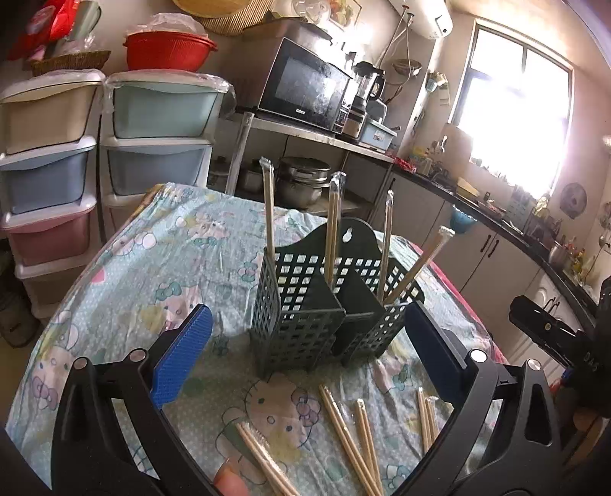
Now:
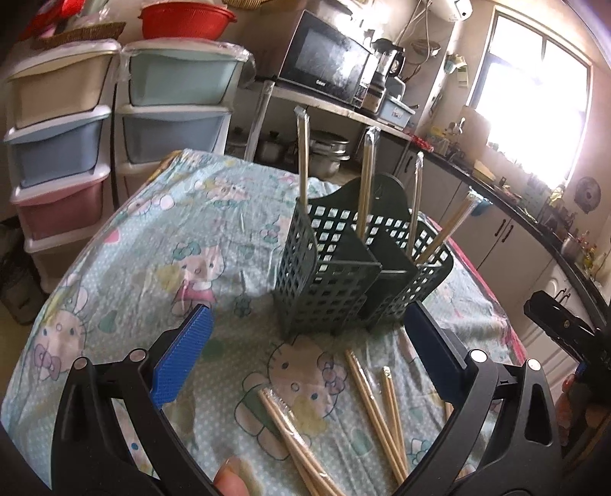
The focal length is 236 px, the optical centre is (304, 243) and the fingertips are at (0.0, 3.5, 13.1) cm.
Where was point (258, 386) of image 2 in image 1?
[236, 420]
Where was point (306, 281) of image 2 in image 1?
[274, 329]
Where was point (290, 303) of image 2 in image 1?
[263, 346]
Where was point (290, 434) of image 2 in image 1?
[267, 462]
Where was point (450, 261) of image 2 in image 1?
[421, 296]
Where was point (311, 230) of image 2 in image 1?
[278, 279]
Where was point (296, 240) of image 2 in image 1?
[264, 289]
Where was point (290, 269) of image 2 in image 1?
[261, 313]
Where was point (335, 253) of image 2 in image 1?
[307, 295]
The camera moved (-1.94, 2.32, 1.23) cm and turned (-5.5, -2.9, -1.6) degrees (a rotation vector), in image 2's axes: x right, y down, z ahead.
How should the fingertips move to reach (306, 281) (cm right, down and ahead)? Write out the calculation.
In image 1: (274, 329)
Lens distortion: too large to triangulate
Depth ~ 18.1 cm
Right of the camera = (x - centre x) * depth / focal length = (306 - 304) * 18.1 / 236 = 0.2 cm
Down from the camera = (y - centre y) * depth / focal length = (281 - 243) * 18.1 / 236 = 2.9 cm
From the fingertips = (right, down, depth) - fingertips = (0.2, 2.9, 18.1) - (0.0, 3.5, 13.1) = (0.2, -0.6, 5.0) cm
If I closed now, would that point be between the fingertips? no
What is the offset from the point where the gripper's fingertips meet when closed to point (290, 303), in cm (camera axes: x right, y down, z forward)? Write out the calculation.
In image 1: (263, 346)
Lens distortion: too large to triangulate
Depth ~ 21.6 cm
Right of the camera ~ -1.4 cm
Down from the camera ~ 5.6 cm
From the fingertips = (right, down, depth) - fingertips = (-1.4, 5.6, 21.6) - (0.0, 3.5, 13.1) = (-1.4, 2.1, 8.5) cm
If I closed now, would that point be between the fingertips? no
